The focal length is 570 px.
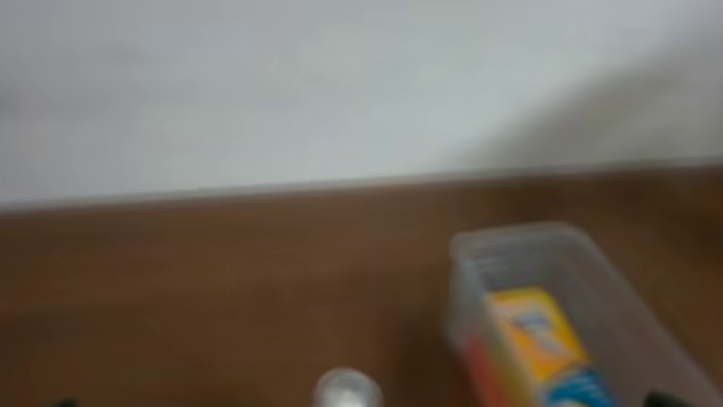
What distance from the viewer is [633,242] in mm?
653

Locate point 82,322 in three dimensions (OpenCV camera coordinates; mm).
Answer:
(-250, 107, 503)

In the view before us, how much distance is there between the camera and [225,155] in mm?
632

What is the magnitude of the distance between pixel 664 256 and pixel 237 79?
0.512 metres

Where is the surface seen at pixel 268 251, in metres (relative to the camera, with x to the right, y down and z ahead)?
(-0.098, 0.051, 0.599)

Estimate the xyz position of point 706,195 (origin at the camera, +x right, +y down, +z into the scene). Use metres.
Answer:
(0.458, -0.010, 0.741)

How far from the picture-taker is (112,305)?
20.56 inches

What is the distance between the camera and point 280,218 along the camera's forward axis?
25.25 inches

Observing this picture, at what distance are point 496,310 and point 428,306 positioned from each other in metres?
0.122

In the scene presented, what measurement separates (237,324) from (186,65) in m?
0.255

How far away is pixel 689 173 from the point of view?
0.783m

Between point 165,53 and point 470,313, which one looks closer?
point 470,313

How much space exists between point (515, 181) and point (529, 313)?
0.319 m

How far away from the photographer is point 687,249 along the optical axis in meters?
0.650

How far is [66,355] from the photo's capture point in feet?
1.556

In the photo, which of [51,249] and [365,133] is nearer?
[51,249]

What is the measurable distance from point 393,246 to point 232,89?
0.779 ft

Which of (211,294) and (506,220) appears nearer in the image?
(211,294)

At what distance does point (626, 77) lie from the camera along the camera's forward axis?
69.4 centimetres

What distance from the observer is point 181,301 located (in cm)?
53.4

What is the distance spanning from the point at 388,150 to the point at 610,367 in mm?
339

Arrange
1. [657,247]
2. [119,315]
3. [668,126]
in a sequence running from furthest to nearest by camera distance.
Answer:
[668,126]
[657,247]
[119,315]

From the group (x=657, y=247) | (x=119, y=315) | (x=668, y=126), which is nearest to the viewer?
(x=119, y=315)
